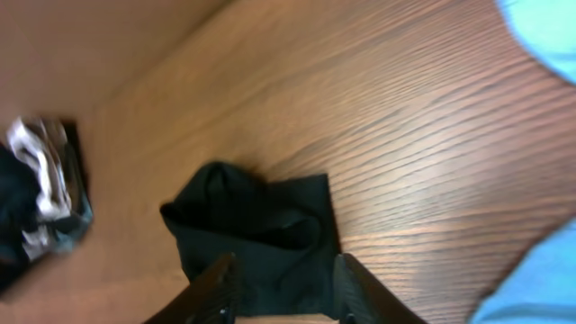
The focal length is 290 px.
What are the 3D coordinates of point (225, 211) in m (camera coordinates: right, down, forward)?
(-0.078, 0.067, 0.382)

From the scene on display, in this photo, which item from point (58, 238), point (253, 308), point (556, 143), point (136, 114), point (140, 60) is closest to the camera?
point (556, 143)

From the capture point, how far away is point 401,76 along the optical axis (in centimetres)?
31.5

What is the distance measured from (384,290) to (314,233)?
267mm

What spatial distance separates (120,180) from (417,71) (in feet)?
1.822

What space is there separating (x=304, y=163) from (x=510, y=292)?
0.781 feet

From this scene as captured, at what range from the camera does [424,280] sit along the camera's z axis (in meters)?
0.295

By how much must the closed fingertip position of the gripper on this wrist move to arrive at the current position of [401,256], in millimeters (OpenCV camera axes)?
(123, 67, 212)

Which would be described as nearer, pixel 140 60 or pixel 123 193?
pixel 140 60

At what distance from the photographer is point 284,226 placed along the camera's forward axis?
13.42 inches

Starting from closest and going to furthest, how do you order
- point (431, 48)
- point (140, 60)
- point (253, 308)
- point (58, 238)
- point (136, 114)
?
1. point (431, 48)
2. point (253, 308)
3. point (140, 60)
4. point (136, 114)
5. point (58, 238)

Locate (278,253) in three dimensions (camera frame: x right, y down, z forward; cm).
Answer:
(-0.8, 10.4, 32.6)

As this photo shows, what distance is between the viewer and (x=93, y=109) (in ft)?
2.100

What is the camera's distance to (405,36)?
31.6 centimetres

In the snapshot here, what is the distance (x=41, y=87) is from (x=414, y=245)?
2.116ft

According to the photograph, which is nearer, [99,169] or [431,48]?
[431,48]

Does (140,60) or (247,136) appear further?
(140,60)

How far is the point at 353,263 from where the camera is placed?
82 mm

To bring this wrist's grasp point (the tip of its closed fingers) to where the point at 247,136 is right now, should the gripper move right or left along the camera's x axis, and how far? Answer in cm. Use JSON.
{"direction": "left", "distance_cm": 5.5}

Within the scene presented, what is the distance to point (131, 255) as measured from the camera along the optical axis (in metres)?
0.544

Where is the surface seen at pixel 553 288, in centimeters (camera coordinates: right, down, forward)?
(22.4, 10.7, 24.2)

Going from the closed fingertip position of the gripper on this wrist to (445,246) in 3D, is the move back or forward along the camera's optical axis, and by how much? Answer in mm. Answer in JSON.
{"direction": "forward", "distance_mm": 192}

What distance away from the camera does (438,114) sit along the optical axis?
0.296 meters

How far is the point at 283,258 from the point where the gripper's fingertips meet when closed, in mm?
245

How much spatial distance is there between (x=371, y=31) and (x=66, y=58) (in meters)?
0.467

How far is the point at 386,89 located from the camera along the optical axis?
32.3 centimetres

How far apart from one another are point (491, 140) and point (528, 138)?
2.7 centimetres
